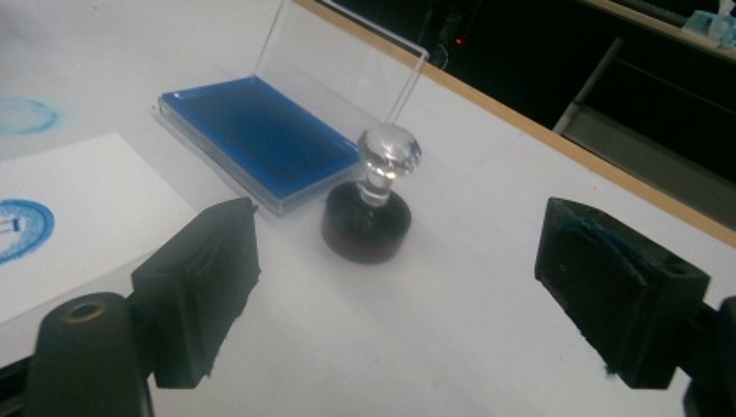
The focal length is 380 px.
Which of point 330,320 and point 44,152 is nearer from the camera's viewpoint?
point 330,320

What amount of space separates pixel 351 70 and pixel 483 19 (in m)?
1.877

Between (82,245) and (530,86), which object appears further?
(530,86)

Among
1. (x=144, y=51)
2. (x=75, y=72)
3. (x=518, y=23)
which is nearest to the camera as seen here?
(x=75, y=72)

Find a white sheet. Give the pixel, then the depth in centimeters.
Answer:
(78,216), 19.9 centimeters

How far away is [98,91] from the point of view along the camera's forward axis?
0.284 metres

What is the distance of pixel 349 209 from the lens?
8.58 inches

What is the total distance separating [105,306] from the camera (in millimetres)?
60

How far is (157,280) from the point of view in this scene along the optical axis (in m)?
0.061

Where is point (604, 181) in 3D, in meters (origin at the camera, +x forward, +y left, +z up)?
(0.385, -0.244, 0.027)

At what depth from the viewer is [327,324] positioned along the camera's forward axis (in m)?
0.189

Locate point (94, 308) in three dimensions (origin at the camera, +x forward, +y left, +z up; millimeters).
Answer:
(60, 44, -16)

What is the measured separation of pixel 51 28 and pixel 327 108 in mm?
263

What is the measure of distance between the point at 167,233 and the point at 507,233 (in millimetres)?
226

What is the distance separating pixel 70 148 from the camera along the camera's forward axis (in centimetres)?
23.3

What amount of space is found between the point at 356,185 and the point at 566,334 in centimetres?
15.4

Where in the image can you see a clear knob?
(389, 152)

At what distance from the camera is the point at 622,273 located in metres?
0.070

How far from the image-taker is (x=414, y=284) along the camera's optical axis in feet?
0.729
